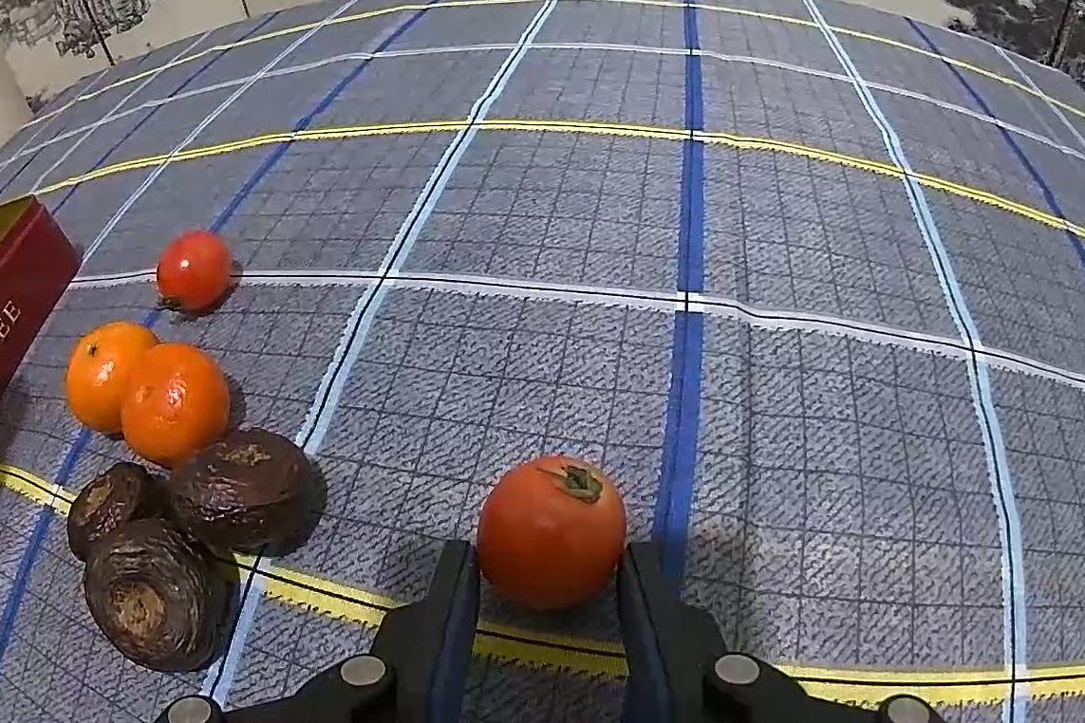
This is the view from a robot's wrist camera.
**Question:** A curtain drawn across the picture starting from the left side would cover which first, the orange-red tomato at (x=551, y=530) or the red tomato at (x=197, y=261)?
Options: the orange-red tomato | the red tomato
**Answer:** the red tomato

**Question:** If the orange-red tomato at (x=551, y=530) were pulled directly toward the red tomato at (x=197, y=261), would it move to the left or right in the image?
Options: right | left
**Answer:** left

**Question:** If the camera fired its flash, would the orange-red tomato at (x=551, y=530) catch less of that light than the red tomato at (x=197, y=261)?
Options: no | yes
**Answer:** no

